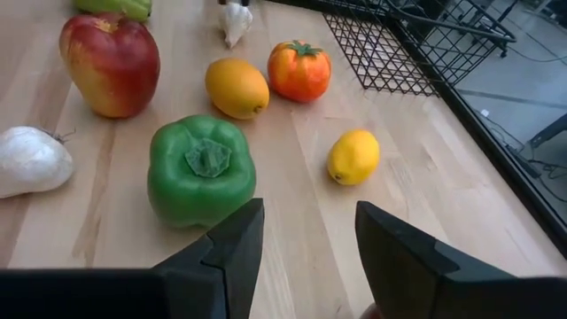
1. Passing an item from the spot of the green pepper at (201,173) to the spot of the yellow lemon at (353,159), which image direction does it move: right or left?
Right
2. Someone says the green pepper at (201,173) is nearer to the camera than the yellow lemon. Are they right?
Yes
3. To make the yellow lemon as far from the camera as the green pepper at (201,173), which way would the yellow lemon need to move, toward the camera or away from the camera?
Toward the camera
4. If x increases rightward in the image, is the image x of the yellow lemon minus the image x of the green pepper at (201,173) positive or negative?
Positive
